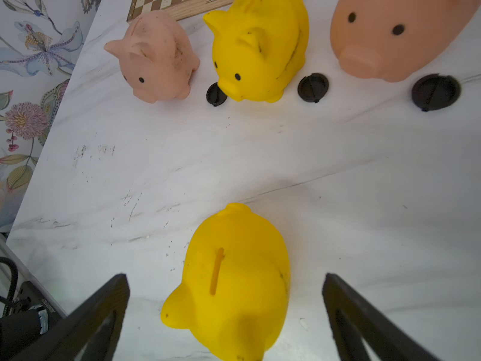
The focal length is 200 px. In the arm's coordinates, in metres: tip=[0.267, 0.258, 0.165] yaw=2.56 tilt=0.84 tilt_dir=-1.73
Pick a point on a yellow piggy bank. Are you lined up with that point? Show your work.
Yellow piggy bank: at (261, 30)
Going straight down, the gripper lands at: (261, 269)
Error right in the picture ≈ 0.013 m
Error up in the picture ≈ 0.193 m
Picture right, in the arm's axes = (cos(yaw), sin(yaw)) = (cos(2.56), sin(2.56)) = (-0.836, 0.549)
Picture up, in the arm's axes = (-sin(yaw), cos(yaw)) = (-0.549, -0.836)
Move = error right × picture right + error up × picture up = 0.013 × (-0.836, 0.549) + 0.193 × (-0.549, -0.836) = (-0.117, -0.154) m
New position = tip + move = (0.267, 0.258) + (-0.117, -0.154) = (0.150, 0.104) m
Distance to move = √((-0.117)² + (-0.154)²) = 0.193 m
Lined up (within 0.02 m)? 0.193 ≥ 0.02, so no
